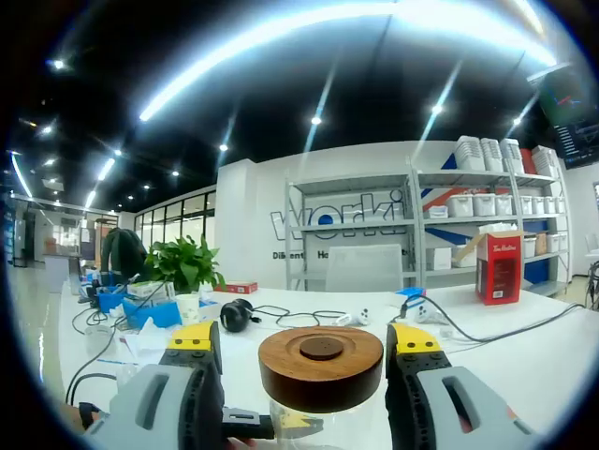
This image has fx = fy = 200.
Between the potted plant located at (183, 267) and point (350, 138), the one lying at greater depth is point (350, 138).
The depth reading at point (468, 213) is 1.63 metres.
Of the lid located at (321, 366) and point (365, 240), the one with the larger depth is point (365, 240).
